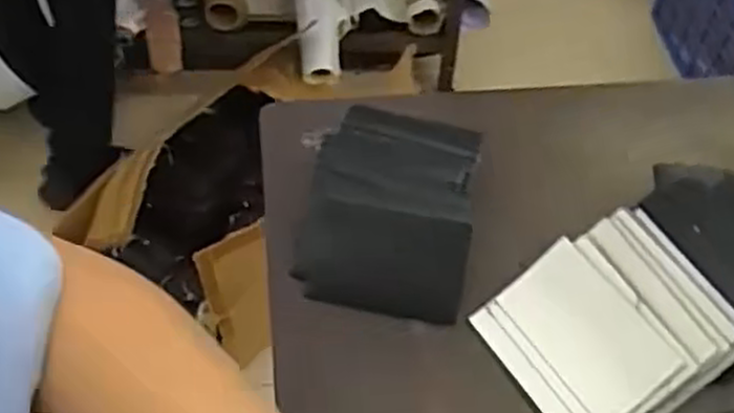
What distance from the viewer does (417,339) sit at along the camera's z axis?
512 mm

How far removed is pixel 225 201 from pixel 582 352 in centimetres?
117.1

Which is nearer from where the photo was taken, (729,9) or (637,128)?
(637,128)

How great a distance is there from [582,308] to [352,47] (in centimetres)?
151.9

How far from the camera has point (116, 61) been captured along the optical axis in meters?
1.920

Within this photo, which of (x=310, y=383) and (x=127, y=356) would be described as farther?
(x=310, y=383)

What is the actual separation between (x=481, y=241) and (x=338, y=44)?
1473 mm

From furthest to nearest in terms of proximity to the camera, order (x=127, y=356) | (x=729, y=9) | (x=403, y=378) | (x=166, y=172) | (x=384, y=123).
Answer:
(x=729, y=9) > (x=166, y=172) > (x=384, y=123) > (x=403, y=378) > (x=127, y=356)

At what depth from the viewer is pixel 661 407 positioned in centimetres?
47.6

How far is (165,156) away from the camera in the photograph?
1570 millimetres

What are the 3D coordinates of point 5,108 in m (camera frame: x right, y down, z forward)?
(-0.786, -0.213, 1.792)

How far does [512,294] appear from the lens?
518mm

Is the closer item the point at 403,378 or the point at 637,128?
the point at 403,378

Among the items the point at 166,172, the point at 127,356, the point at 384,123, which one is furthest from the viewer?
the point at 166,172

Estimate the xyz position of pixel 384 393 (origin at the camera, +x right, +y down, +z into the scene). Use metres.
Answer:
(0.011, 0.113, 0.487)

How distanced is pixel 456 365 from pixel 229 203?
3.717 feet

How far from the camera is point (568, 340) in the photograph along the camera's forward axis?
0.491m

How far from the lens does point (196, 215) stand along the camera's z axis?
1.575 meters

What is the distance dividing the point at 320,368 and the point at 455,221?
130mm

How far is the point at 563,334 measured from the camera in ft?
1.619

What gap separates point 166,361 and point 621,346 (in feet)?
0.895

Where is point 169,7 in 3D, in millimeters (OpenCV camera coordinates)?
(-437, -439, 1816)

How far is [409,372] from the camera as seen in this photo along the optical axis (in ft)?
1.630
